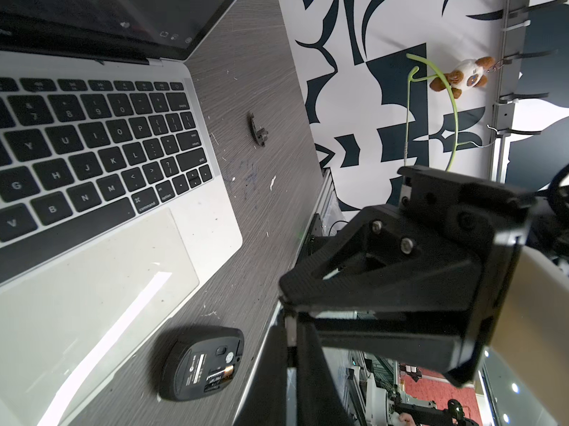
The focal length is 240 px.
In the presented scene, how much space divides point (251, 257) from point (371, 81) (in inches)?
21.39

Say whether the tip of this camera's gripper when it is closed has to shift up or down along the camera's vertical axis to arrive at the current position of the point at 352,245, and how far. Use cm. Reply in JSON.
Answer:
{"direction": "up", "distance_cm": 3.1}

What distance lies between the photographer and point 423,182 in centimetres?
12.6

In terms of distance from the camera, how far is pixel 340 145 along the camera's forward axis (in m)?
0.737

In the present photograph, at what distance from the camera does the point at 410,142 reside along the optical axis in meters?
0.668

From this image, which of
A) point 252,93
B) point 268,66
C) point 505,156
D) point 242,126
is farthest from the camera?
point 505,156

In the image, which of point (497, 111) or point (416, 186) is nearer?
point (416, 186)

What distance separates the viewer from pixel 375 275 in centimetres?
10.2

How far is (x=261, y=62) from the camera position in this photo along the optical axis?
42.7 centimetres

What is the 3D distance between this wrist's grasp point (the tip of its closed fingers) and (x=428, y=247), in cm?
7.1

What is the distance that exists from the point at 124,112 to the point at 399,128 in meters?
0.663

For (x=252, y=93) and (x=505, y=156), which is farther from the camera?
(x=505, y=156)

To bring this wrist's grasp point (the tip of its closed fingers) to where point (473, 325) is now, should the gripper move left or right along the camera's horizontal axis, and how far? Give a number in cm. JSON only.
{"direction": "right", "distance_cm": 7.9}

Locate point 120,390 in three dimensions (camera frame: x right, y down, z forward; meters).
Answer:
(-0.128, 0.129, 0.192)

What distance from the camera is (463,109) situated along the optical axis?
586mm

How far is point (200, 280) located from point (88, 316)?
4.11 inches

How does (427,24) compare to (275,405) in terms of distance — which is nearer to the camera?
(275,405)

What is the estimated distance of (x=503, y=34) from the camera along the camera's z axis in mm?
484

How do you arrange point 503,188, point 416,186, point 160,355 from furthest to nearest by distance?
point 160,355
point 416,186
point 503,188

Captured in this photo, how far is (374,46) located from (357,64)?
0.052 meters

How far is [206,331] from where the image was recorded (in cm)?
25.2

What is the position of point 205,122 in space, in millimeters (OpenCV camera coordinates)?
(-97, -105, 291)

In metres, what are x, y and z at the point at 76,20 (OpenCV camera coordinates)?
(-0.134, -0.116, 0.151)

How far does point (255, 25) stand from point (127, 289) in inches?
17.27

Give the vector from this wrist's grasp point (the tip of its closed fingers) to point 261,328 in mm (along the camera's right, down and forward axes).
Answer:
(-36, 122, 282)

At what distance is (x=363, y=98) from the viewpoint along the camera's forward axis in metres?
0.646

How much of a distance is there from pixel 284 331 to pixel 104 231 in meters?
0.168
